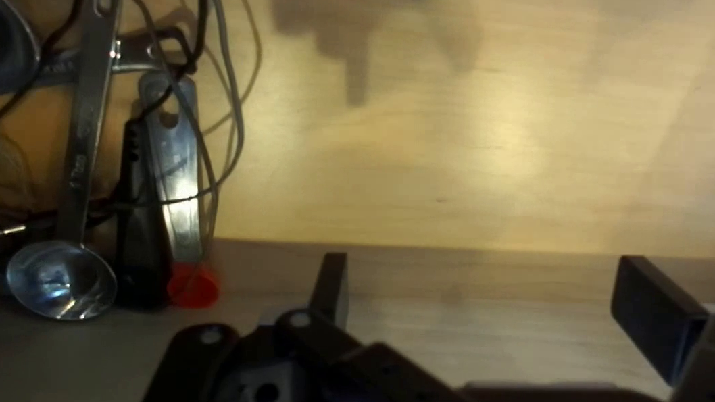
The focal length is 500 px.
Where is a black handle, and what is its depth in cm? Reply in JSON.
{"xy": [141, 238], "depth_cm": 21.2}
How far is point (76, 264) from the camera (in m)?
0.209
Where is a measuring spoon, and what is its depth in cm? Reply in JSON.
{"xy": [176, 170], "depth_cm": 20.4}
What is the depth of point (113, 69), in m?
0.179
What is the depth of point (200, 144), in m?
0.203
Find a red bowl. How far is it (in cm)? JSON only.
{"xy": [193, 288], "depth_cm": 23.2}
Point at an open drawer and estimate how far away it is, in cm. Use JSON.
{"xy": [437, 170], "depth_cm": 22.6}
